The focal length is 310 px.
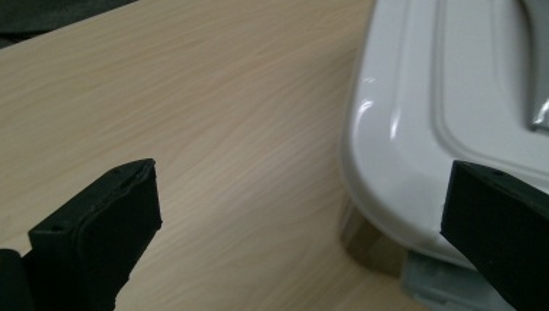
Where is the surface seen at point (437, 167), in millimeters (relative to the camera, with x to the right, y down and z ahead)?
(64, 5, 123)

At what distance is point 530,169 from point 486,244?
7.0 cm

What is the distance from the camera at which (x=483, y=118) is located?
0.455ft

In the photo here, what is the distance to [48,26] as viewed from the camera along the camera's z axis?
1.333m

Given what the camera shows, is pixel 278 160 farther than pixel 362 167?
Yes

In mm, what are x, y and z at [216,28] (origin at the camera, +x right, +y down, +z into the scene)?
(-68, -151, 369)

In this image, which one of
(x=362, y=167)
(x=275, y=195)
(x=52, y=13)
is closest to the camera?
(x=362, y=167)

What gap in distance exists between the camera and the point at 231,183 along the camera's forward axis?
26.2 cm

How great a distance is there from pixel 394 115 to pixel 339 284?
0.141 metres

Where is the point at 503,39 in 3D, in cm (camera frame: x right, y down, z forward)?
(12.2, -6.2, 16.7)

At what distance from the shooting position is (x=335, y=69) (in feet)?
1.097

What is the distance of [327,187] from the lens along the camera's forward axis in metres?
0.262

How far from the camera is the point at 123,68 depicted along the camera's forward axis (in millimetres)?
331

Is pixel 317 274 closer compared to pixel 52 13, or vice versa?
pixel 317 274

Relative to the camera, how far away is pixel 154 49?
347 millimetres

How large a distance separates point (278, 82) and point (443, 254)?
24.7 centimetres

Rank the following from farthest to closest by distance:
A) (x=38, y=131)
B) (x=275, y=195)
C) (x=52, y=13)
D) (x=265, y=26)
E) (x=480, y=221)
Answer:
(x=52, y=13), (x=265, y=26), (x=38, y=131), (x=275, y=195), (x=480, y=221)

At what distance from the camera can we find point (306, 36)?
14.30 inches

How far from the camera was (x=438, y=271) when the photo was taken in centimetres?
12.7

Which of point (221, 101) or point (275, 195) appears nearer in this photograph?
point (275, 195)

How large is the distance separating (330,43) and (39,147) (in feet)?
1.017

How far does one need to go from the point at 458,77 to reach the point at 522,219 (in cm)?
10.5

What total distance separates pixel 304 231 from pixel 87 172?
190 mm
